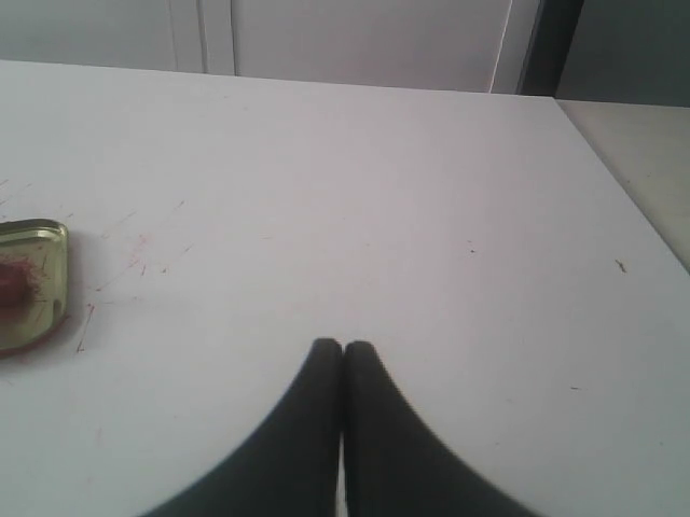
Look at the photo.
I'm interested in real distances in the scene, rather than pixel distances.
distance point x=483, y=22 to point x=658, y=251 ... 33.9 cm
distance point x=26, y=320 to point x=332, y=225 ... 17.5 cm
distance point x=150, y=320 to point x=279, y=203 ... 12.5 cm
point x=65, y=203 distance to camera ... 34.8 cm
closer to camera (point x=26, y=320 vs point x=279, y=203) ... point x=26, y=320
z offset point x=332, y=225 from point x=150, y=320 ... 7.4 cm
